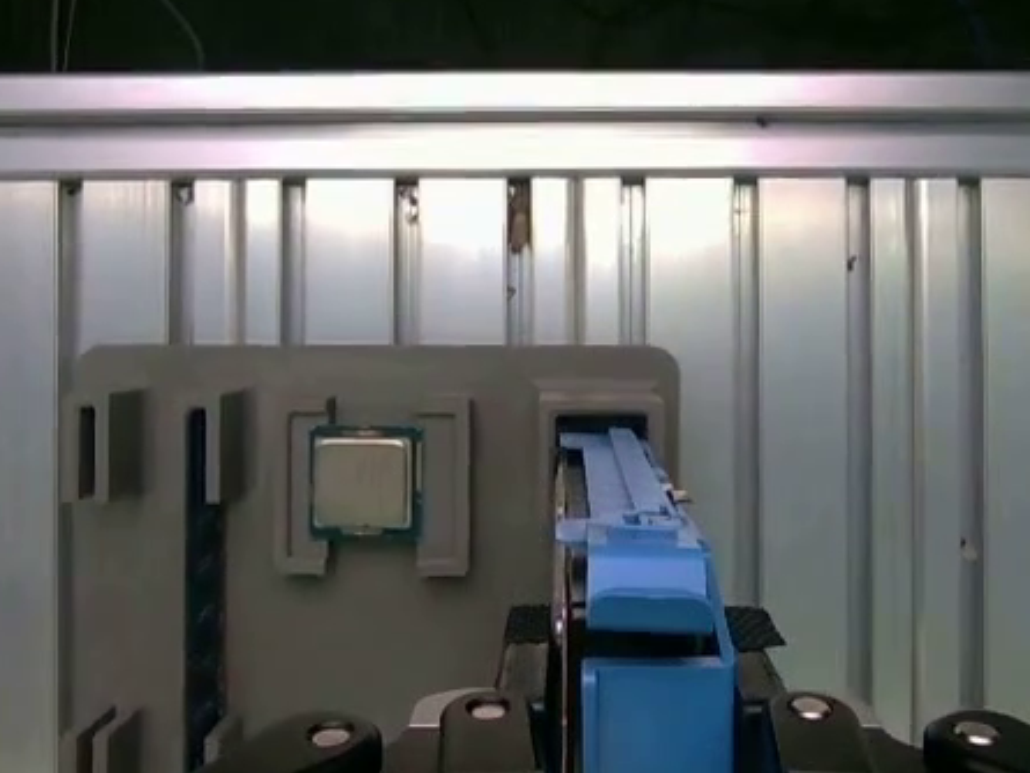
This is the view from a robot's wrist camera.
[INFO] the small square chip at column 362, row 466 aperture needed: 3.5 cm.
